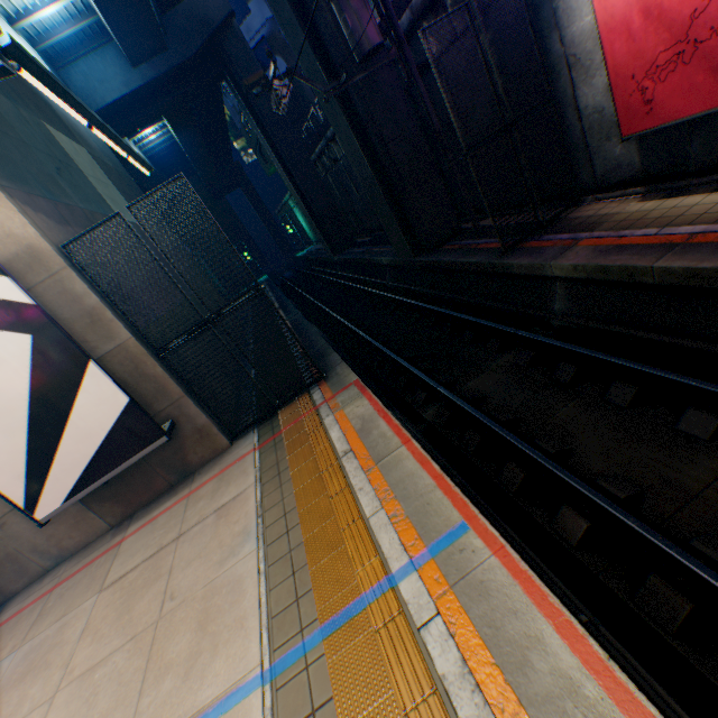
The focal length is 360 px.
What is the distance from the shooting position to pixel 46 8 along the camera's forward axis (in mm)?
14836

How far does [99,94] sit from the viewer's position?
1888cm

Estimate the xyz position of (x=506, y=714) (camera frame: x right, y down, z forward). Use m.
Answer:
(0.96, 2.31, 2.34)

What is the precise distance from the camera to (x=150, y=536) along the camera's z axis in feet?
21.4

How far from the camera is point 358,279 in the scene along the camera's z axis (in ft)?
70.6

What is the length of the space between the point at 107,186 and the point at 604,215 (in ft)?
49.1

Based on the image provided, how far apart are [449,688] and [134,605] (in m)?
4.82

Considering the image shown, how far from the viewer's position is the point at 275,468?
6.28m

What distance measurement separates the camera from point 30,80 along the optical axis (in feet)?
15.8

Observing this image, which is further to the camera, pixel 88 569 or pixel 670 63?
pixel 88 569

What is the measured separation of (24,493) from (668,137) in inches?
523

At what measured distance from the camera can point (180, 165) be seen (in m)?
42.2

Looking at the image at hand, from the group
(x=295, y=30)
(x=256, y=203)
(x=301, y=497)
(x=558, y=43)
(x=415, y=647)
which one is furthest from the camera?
(x=256, y=203)

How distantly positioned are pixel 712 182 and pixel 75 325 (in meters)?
11.8

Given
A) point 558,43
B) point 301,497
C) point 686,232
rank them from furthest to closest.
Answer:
point 558,43, point 686,232, point 301,497

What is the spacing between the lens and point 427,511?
3932mm

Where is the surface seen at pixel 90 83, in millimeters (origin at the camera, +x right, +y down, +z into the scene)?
(-13963, -14313, 18656)

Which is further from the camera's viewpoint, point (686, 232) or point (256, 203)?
point (256, 203)

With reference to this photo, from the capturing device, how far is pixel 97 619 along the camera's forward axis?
535 cm

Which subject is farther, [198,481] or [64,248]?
[198,481]

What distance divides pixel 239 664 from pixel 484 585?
2.56 m

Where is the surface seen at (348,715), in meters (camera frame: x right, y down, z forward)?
(-0.08, 2.74, 2.76)

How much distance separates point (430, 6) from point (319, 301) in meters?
14.1
